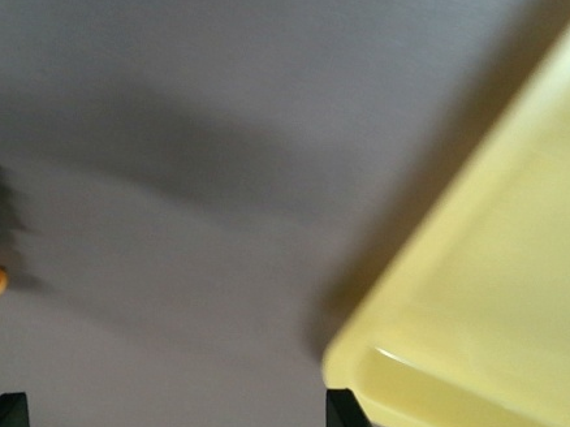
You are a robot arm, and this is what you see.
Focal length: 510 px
**Question:** How much more forward travel do the fingers need to be level with the yellow tray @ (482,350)? (in inches)
**Answer:** Something like 4.0 inches.

**Question:** The yellow tray on the left side of the tool?
**Answer:** No

